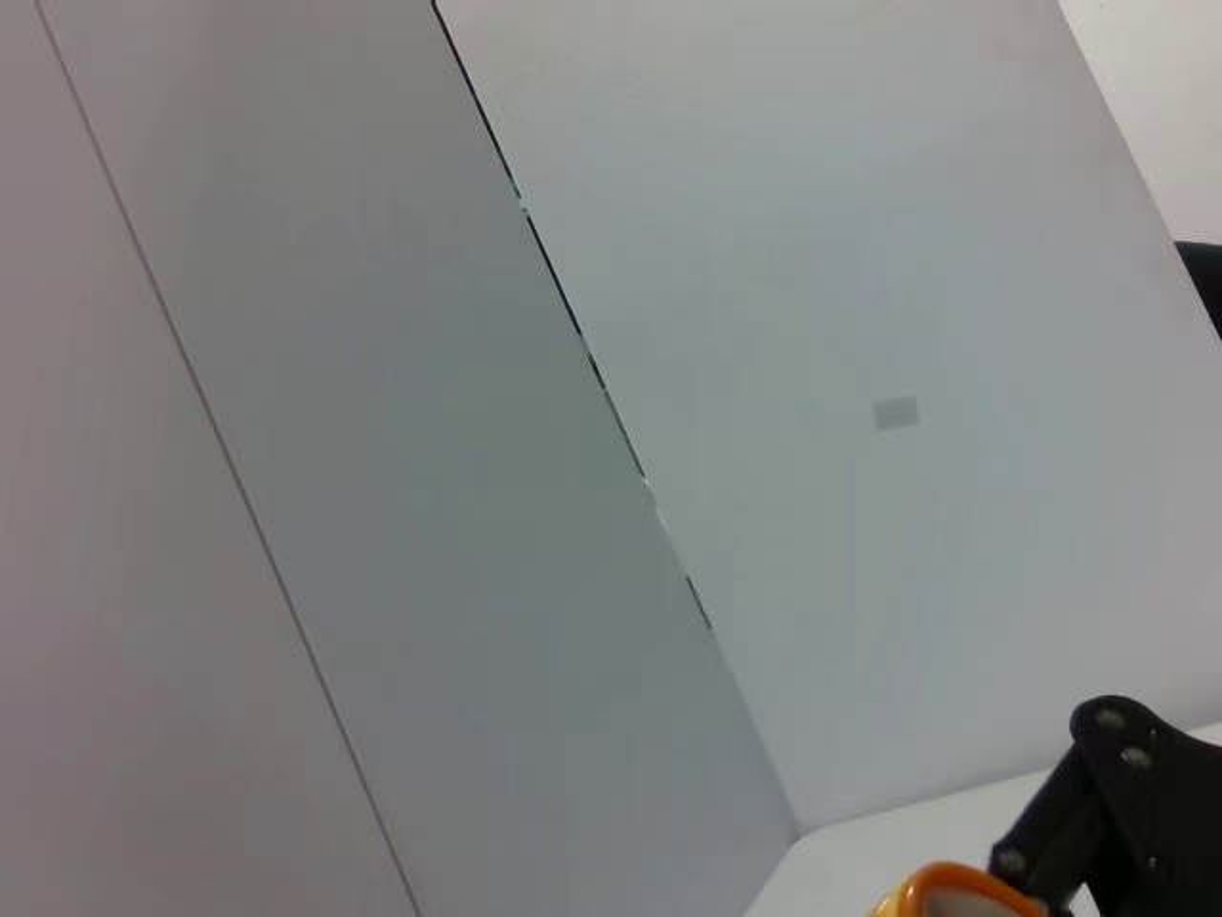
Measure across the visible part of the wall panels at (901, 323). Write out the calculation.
Real span ~ 40.4 cm
Edges: (633, 442), (1154, 212)
Span in pixels = sqrt((1154 - 633)**2 + (442 - 212)**2) = 570 px
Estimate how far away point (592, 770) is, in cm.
73.5
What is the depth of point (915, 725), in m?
0.881
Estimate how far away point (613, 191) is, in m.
0.919
